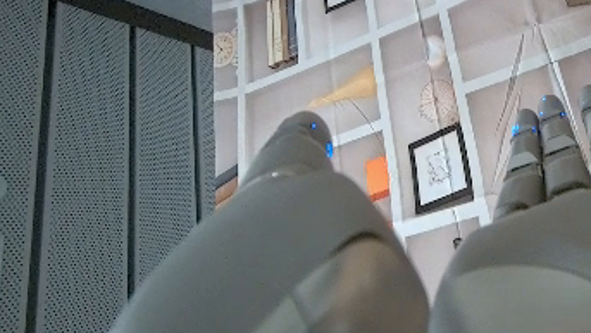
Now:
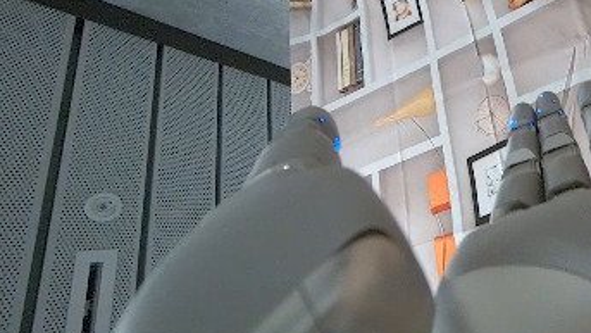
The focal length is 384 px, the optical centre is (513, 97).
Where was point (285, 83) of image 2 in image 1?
[210, 52]
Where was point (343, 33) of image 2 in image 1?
[275, 2]
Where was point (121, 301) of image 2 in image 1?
[11, 293]
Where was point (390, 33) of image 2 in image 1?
[327, 6]
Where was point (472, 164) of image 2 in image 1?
[414, 151]
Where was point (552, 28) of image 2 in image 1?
[500, 12]
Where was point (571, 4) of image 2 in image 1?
out of view
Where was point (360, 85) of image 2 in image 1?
[294, 61]
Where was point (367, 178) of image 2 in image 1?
hidden
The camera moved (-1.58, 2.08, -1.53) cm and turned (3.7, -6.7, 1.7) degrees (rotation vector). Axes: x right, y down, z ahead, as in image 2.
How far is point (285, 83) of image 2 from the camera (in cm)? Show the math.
Same point in image 1: (210, 52)
Lens distortion: small
Without the rotation = (210, 52) rotated by (-3.7, 6.7, -1.7) degrees = (277, 87)
Parallax in x = 277 - 285 = -8 px, too small to triangulate
Depth ≈ 169.8 cm
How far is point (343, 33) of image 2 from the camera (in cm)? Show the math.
Same point in image 1: (275, 2)
Lens distortion: small, but non-square pixels can throw off triangulation
Depth ≈ 88.8 cm
